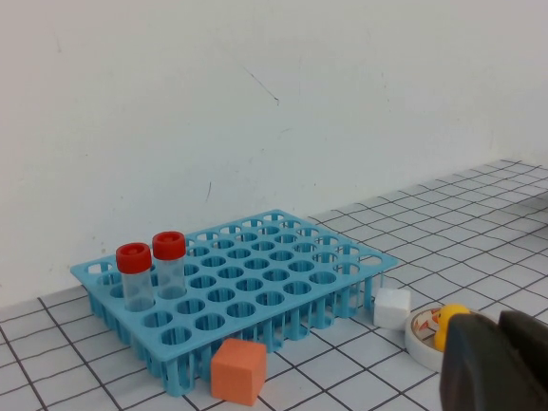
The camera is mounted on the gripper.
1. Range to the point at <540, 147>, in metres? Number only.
1.324
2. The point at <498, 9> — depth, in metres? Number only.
1.038
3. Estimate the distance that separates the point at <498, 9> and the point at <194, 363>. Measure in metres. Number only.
0.867
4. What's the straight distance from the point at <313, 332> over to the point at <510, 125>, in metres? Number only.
0.823
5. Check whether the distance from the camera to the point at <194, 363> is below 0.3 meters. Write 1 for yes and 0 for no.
0
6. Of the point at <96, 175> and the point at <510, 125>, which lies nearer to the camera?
point at <96, 175>
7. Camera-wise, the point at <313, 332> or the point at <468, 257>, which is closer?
point at <313, 332>
